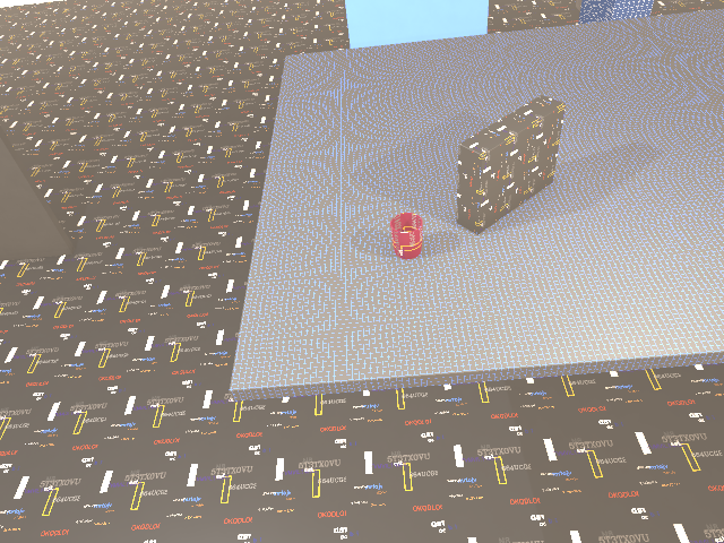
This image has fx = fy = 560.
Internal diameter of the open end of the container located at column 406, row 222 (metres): 0.049
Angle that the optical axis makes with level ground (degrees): 44
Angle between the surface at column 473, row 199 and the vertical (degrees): 0
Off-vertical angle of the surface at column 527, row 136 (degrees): 1
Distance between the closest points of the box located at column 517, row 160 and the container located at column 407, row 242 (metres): 0.085
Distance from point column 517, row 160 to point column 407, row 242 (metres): 0.233
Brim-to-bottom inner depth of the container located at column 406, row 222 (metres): 0.059
